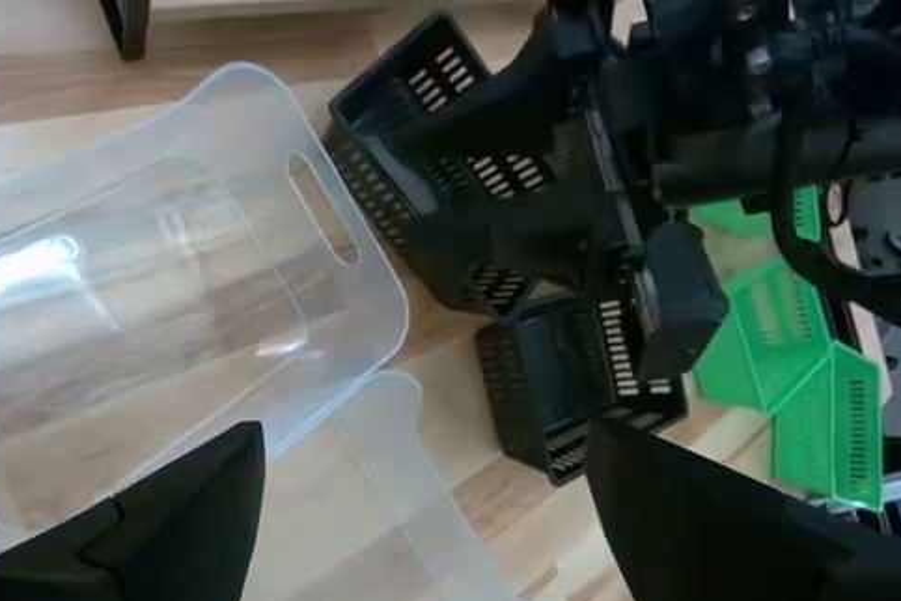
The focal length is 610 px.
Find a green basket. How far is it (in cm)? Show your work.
Pixel: (831, 417)
Edges: (827, 495), (834, 344)
Span in the image = √((834 - 827)² + (495 - 344)²) = 151 px
Actual span ≈ 15.5 cm
Depth = focal length · actual span / span in the image = 610 · 15.5 / 151 = 62.6 cm
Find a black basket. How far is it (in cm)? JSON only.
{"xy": [560, 355], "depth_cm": 45.3}
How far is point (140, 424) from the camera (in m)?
0.290
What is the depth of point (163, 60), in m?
0.313
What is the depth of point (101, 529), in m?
0.066
